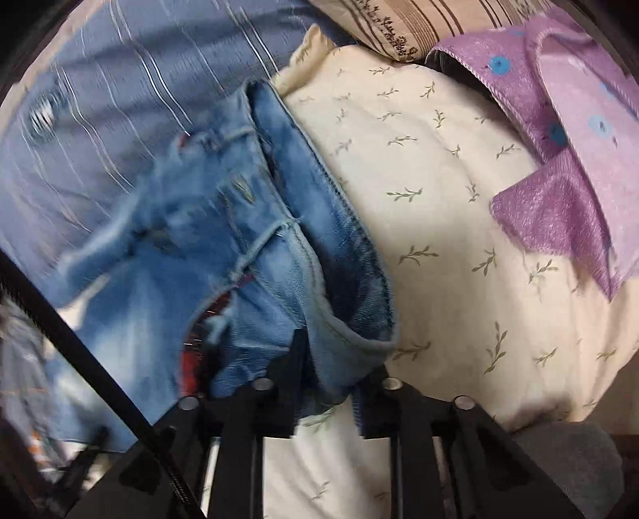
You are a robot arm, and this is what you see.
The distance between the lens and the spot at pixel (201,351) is 0.13 m.
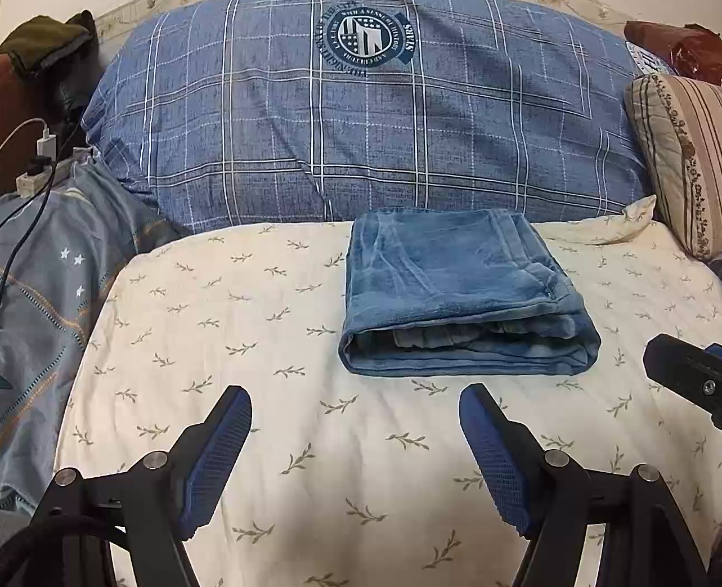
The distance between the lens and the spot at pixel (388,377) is 0.26 m.
